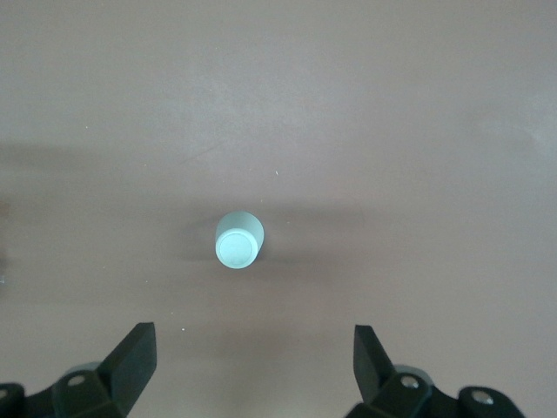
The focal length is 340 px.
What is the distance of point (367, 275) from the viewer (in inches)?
21.77

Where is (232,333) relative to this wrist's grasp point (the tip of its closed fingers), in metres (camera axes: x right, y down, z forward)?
(-0.068, 0.145, 0.392)

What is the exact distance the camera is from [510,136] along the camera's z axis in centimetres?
52.9

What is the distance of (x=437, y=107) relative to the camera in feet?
1.689

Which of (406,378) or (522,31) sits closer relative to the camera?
(406,378)

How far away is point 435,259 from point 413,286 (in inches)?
2.26

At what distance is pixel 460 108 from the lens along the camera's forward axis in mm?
517

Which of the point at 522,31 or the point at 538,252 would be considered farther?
the point at 538,252

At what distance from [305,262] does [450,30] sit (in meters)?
0.415

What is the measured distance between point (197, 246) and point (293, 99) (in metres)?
0.269

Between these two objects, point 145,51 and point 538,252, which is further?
point 538,252

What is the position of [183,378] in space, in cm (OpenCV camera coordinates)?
(-16.4, 28.3, 56.4)

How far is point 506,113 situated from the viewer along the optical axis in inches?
20.59

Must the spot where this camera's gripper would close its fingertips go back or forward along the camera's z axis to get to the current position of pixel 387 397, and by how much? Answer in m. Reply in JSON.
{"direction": "back", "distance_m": 0.064}

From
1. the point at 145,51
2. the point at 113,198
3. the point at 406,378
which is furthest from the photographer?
the point at 113,198

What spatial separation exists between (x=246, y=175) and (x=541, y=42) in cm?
49.2

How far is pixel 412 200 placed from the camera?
1.761 ft

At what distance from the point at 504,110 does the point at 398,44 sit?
0.651 feet

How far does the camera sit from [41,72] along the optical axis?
473mm

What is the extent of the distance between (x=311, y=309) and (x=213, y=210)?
22.8 centimetres

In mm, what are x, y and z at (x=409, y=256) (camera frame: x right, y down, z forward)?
(211, 76, 552)

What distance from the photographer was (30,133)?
48.5 centimetres

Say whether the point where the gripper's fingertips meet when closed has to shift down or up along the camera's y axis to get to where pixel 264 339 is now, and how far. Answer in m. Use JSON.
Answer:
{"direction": "down", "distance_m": 0.155}

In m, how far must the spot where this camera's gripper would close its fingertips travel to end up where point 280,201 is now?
0.368

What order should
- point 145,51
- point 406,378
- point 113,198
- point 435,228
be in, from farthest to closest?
point 435,228
point 113,198
point 145,51
point 406,378

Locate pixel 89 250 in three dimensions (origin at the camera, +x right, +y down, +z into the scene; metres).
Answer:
(-0.297, 0.062, 0.519)

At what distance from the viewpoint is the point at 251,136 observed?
0.505 metres
